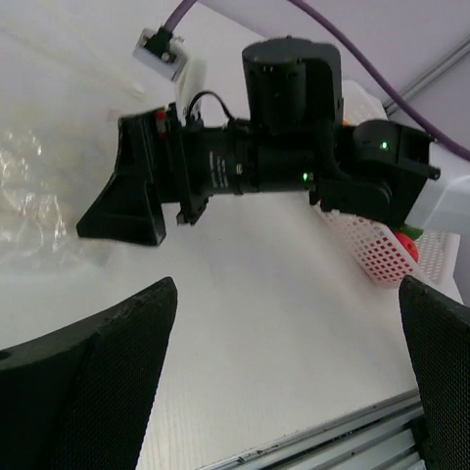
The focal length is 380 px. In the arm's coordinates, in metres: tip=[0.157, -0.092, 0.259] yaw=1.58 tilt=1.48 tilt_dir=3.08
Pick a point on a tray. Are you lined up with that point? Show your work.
Tray: at (381, 250)
Going straight down, the gripper lands at: (101, 389)
Error right in the image: about 0.325 m
Error up in the image: about 0.225 m
Image right, in the arm's axes = (cos(yaw), sin(yaw)) = (cos(1.58), sin(1.58)) = (-0.009, 1.000)
Image up, in the arm's axes = (-sin(yaw), cos(yaw)) = (-1.000, -0.009)
Move = error right * image right + error up * image up = 0.325 * (-0.009, 1.000) + 0.225 * (-1.000, -0.009) = (-0.228, 0.323) m
Target = tip + move = (0.157, -0.092) + (-0.228, 0.323) = (-0.071, 0.231) m
Distance to move = sqrt((-0.228)^2 + 0.323^2) = 0.395 m
Lined up (within 0.02 m)? 0.395 >= 0.02, so no
